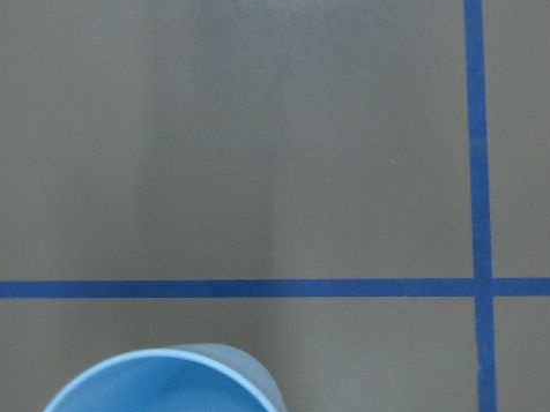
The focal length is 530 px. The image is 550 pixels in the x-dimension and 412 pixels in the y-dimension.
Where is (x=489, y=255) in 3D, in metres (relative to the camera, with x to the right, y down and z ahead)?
(0.117, 0.027, 0.299)

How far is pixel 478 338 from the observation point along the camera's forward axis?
300mm

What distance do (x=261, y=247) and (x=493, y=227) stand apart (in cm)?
12.8

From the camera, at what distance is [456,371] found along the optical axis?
11.82 inches

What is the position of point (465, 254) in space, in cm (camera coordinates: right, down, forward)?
(10.4, 2.6, 29.9)

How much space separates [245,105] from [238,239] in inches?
3.00

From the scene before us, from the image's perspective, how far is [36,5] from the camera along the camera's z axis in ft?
0.993

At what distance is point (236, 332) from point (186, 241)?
58 mm

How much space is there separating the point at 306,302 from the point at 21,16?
0.235m

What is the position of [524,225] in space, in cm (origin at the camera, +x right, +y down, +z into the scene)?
(13.6, 1.1, 29.9)

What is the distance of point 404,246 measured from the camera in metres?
0.300

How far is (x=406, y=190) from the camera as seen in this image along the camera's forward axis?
0.983 feet

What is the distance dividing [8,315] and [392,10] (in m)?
0.280

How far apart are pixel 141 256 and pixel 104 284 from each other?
0.027m

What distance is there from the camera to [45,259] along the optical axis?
11.93 inches

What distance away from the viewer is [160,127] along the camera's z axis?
0.302 metres

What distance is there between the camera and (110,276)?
303mm

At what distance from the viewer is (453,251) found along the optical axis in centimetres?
30.0
